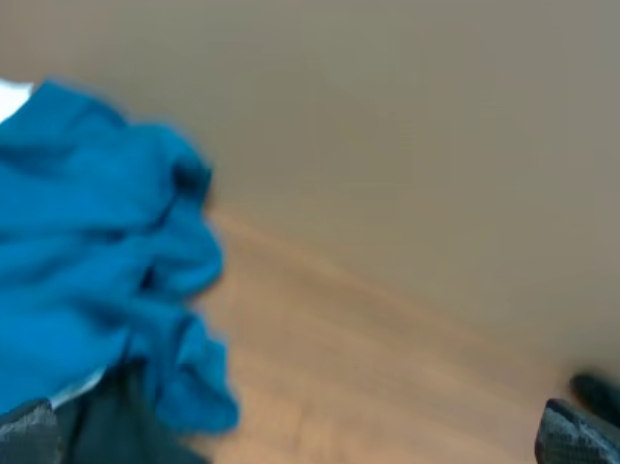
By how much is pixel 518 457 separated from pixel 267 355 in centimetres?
26.9

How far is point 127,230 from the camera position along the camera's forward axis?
0.442 meters

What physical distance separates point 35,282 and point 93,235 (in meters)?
0.089

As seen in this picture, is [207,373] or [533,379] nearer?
[207,373]

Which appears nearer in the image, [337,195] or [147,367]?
[147,367]

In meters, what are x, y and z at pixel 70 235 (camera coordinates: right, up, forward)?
(-0.191, -0.002, 0.391)

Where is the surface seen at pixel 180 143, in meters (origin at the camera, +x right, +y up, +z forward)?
(-0.141, 0.096, 0.539)

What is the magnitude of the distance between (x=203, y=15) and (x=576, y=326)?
0.618 m

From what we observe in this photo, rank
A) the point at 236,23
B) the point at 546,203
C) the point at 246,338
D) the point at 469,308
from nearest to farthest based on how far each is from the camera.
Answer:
the point at 246,338 → the point at 236,23 → the point at 546,203 → the point at 469,308

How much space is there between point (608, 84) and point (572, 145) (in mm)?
71

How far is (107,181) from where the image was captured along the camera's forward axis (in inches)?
18.74

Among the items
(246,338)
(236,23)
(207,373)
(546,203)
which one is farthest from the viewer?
(546,203)

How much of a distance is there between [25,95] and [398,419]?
0.506 m

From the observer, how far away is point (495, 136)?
56.7cm

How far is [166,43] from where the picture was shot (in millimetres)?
548

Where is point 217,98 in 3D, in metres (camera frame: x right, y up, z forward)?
(-0.107, 0.154, 0.571)

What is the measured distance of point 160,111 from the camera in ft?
1.914

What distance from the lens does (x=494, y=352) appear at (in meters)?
0.656

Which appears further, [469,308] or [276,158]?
[469,308]

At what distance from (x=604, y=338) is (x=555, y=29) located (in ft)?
1.395

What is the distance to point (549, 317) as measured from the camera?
26.53 inches

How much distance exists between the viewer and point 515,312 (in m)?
0.674

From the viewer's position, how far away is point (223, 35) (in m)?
0.540
